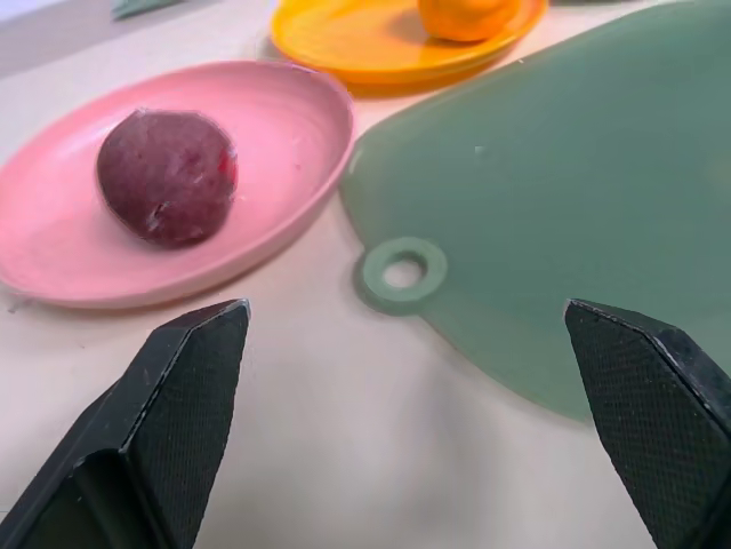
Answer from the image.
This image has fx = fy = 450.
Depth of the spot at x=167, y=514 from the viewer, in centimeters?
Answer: Approx. 6.3 cm
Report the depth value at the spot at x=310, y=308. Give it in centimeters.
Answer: Approx. 18.4 cm
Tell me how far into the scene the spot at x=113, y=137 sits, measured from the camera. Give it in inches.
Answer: Approx. 7.5 in
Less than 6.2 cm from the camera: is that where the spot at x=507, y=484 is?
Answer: No
